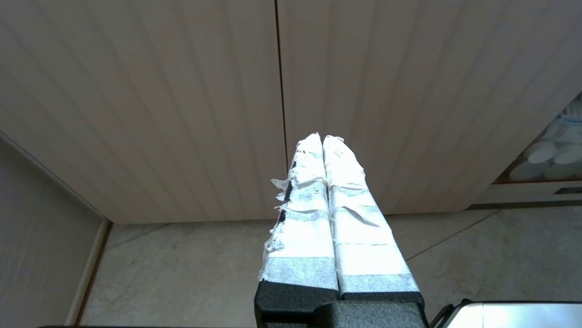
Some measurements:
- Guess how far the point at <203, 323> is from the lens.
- Maybe 69 cm.
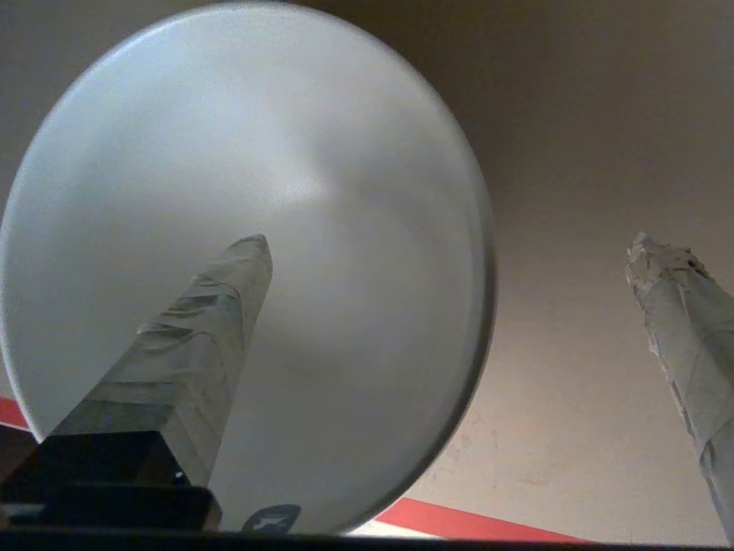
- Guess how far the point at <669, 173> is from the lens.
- Maybe 14 cm.
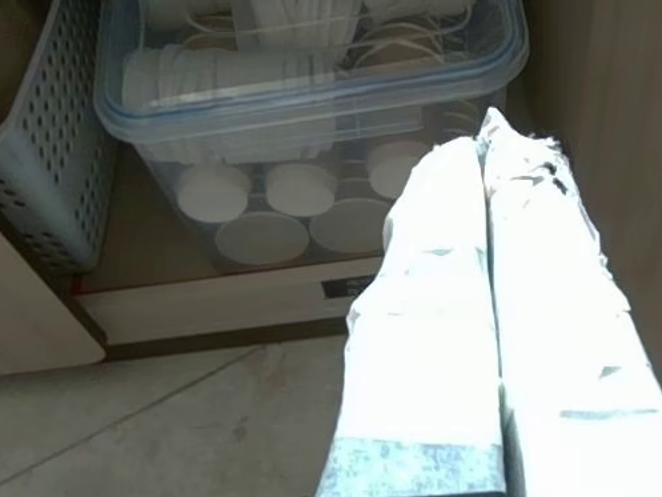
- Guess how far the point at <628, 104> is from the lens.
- Maybe 45 cm.
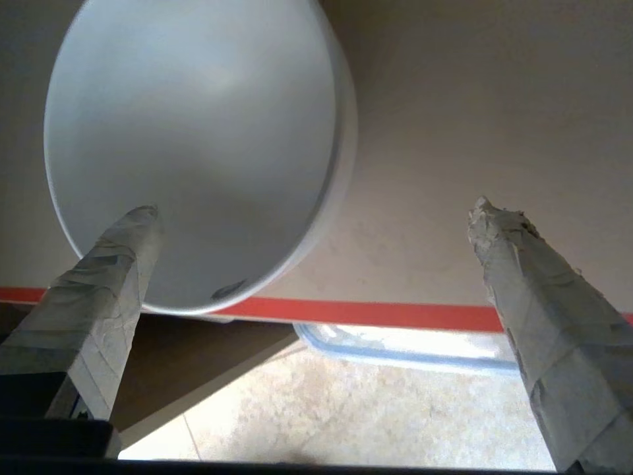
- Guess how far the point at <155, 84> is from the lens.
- Maybe 17 cm.
